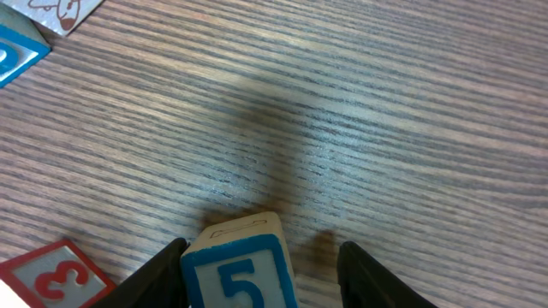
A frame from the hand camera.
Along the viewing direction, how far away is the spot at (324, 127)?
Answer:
11.1 centimeters
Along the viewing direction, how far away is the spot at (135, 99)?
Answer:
11.1 centimeters
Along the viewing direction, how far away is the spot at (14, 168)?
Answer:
11.1 centimeters
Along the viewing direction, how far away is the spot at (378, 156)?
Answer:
11.1 centimeters
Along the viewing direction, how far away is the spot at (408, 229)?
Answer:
11.1 centimeters
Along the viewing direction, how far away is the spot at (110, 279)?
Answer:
11.0 centimeters
